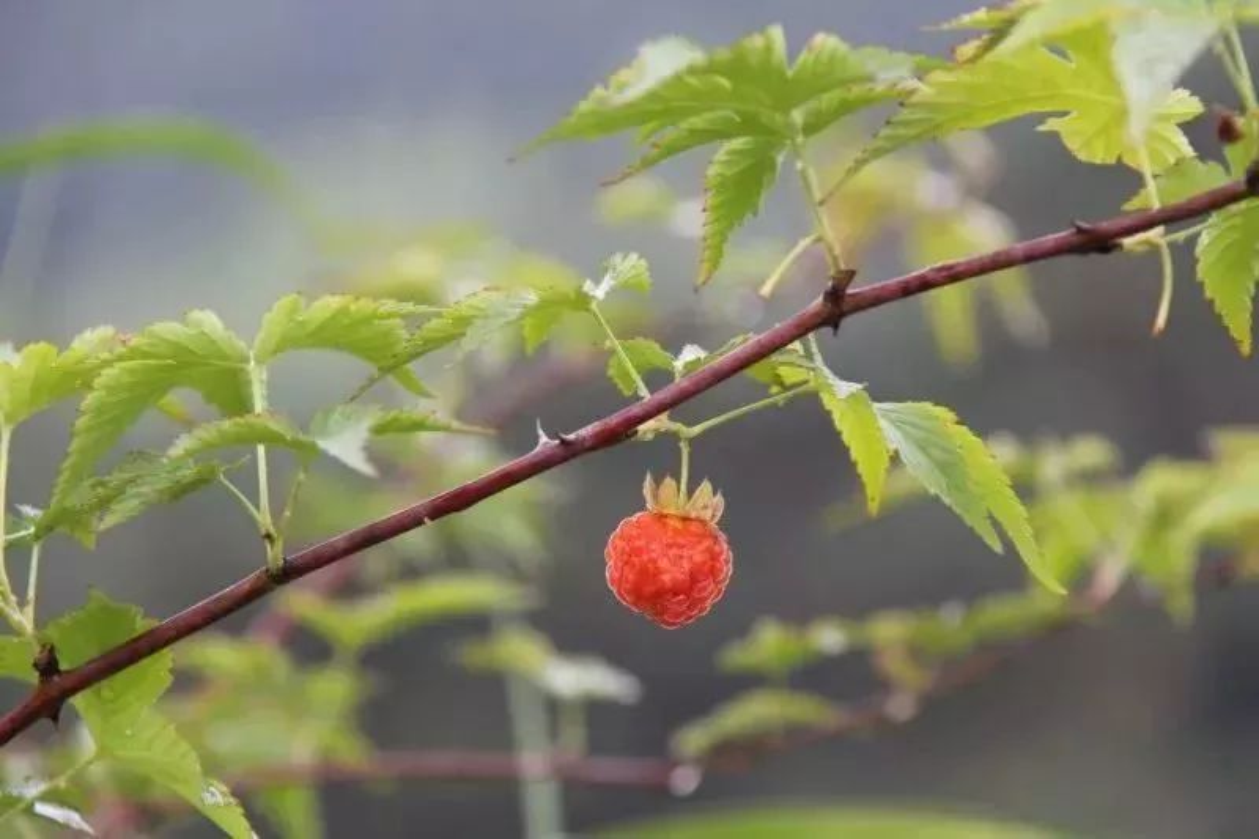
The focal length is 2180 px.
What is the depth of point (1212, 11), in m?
0.21
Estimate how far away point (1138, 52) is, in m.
0.20
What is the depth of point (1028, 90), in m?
0.23
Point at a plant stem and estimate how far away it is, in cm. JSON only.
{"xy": [263, 473], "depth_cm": 25.0}
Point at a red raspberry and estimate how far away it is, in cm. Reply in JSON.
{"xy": [671, 556], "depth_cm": 26.0}
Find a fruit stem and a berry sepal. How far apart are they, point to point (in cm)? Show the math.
Fruit stem: at (743, 411), depth ~ 24.3 cm
Berry sepal: at (683, 499), depth ~ 26.5 cm
Difference in the image plane ~ 1.2 cm
Depth difference = 26.5 - 24.3 = 2.2 cm
Total distance = sqrt(difference in the image plane**2 + depth difference**2) = sqrt(1.2**2 + 2.2**2) = 2.5 cm
